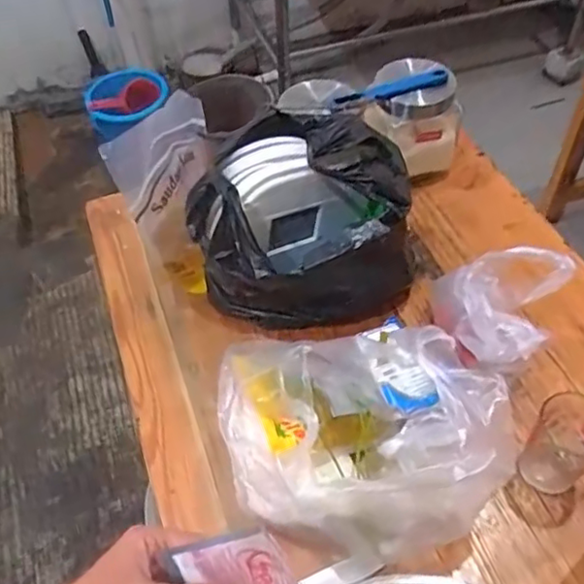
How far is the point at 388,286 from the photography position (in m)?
0.744

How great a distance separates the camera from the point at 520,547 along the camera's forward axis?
1.930ft

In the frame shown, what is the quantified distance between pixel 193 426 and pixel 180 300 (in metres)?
0.179

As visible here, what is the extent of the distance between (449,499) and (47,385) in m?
1.419

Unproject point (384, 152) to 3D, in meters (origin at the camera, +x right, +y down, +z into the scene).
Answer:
(0.100, -0.151, 0.672)

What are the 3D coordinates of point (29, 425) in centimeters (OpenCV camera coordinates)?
(-68.7, 34.9, 162.6)

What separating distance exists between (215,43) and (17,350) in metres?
1.414

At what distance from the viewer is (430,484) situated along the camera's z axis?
19.84 inches

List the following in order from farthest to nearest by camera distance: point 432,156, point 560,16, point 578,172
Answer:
point 560,16 → point 578,172 → point 432,156

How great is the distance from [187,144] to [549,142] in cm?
194.8

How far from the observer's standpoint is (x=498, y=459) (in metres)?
0.521

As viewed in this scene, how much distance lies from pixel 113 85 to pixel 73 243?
0.642 m

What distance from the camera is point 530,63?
225.2 cm

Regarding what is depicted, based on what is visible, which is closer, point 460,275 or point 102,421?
point 460,275

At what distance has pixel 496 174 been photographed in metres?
0.901

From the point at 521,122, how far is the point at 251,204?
1974 mm

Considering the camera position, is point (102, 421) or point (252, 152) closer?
point (252, 152)

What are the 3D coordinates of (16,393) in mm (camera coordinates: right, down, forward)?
(-750, 277, 1694)

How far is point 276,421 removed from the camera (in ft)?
1.797

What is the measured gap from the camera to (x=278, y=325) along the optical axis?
0.773m

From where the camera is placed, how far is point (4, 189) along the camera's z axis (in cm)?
213.1

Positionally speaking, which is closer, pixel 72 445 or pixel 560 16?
pixel 72 445

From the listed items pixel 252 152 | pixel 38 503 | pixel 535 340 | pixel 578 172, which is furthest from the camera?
pixel 578 172
